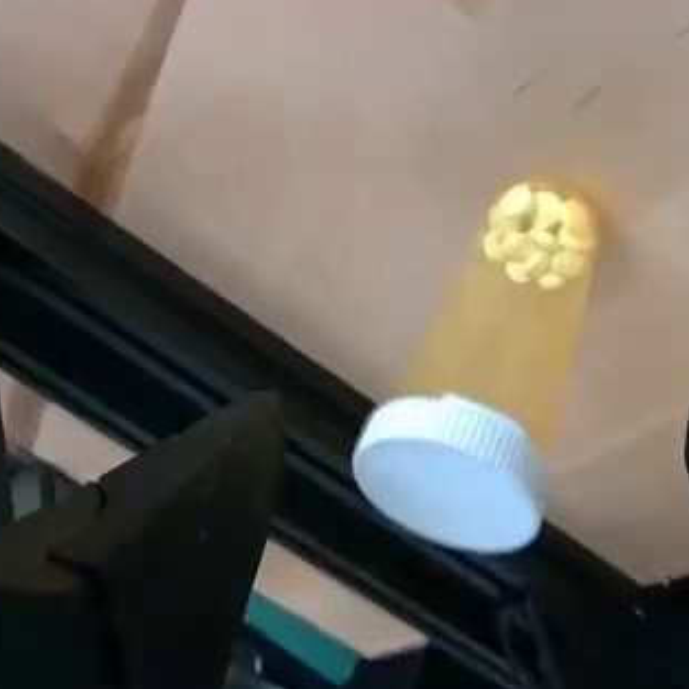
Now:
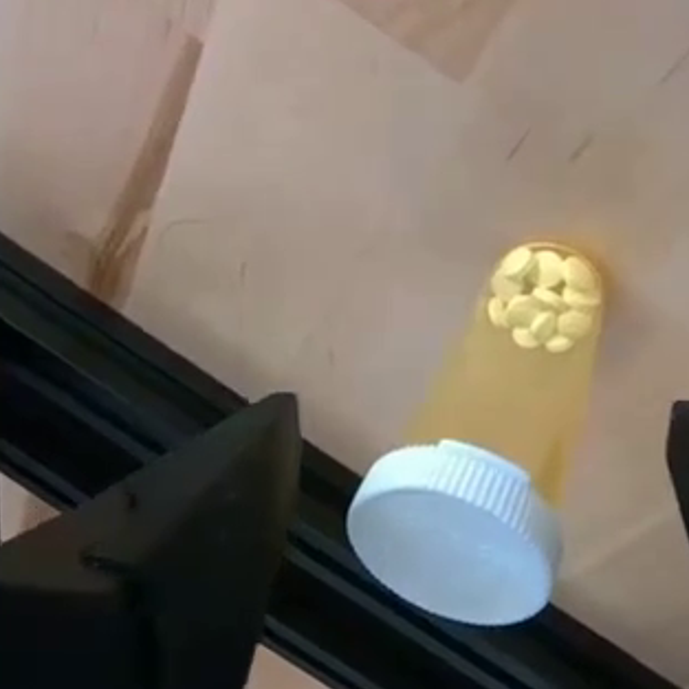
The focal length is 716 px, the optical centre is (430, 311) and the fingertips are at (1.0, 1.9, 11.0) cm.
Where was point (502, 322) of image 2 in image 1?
[497, 256]
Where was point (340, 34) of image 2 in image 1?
out of view
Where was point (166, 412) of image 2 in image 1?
[159, 319]
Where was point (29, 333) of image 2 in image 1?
[20, 238]
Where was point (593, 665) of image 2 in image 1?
[558, 558]
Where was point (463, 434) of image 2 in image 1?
[460, 380]
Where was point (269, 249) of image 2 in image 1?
[265, 164]
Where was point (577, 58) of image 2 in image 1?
[594, 5]
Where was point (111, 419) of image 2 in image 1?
[104, 323]
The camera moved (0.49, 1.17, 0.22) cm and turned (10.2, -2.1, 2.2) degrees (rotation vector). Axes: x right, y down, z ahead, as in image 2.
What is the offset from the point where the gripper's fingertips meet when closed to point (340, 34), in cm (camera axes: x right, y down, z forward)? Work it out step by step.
In image 1: out of view, so can't triangulate
Depth by eye ≈ 12.5 cm
Right of the camera = (x - centre x) × depth / focal length = (340 - 430) × 12.5 / 716 = -1.6 cm
Down from the camera = (y - centre y) × depth / focal length = (34 - 311) × 12.5 / 716 = -4.8 cm
Offset = (right, down, depth) - fingertips = (-1.6, -4.8, 12.5) - (1.0, 1.9, 11.0) = (-2.6, -6.7, 1.5) cm
Is that point where the fingertips would close? no
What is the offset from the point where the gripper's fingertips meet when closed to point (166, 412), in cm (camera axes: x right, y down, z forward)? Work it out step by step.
In image 1: (159, 319)
Lens distortion: small
With the camera's turn undone = (159, 319) rotated by (-10.2, 2.1, -2.2) degrees = (187, 457)
Parallax in y = 457 - 412 = 45 px
Pixels from centre = 457 - 311 = 146 px
Depth = (focal length × move down - pixels from centre × move ahead) / parallax = (716 × 1.17 - 146 × 0.22) / 45 = (837.72 - 32.12) / 45 = 805.6 / 45 = 17.9 cm
Right of the camera = (x - centre x) × depth / focal length = (166 - 430) × 17.9 / 716 = -6.6 cm
Down from the camera = (y - centre y) × depth / focal length = (412 - 311) × 17.9 / 716 = 2.5 cm
Offset = (right, down, depth) - fingertips = (-6.6, 2.5, 17.9) - (1.0, 1.9, 11.0) = (-7.6, 0.6, 6.9) cm
Is that point where the fingertips would close? no
